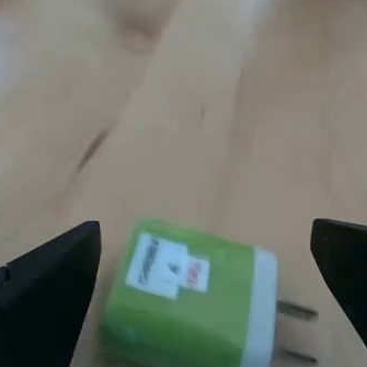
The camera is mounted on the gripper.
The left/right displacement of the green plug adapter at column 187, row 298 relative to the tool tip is 0.008 m left.
